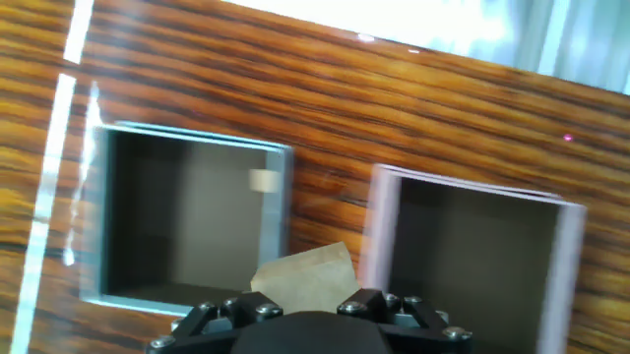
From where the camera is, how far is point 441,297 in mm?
423

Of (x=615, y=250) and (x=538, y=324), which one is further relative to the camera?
(x=615, y=250)

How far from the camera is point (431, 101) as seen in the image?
1.382 ft

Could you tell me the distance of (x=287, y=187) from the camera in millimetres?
430

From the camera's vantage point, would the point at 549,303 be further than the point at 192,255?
No

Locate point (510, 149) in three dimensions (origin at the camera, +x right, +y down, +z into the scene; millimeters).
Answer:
(180, -22, 418)

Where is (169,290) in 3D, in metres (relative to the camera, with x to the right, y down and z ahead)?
(-0.139, 0.111, 0.419)

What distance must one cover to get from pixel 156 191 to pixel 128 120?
2.97 inches

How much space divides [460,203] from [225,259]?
23.2 cm

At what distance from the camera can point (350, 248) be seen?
434 mm

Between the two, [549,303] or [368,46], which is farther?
[368,46]

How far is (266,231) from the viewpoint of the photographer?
432 mm

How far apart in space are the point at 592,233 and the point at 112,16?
1.647 feet

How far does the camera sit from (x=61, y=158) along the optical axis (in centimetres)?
44.6

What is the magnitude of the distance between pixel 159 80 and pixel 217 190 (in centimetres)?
12.2

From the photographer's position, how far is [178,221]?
43.7cm

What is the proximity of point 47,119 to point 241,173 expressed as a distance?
20.3cm

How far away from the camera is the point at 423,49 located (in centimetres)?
41.9

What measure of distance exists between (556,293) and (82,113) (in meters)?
0.463

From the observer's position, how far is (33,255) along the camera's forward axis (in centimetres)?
45.3

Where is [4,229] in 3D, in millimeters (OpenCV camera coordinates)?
(-319, 58, 454)
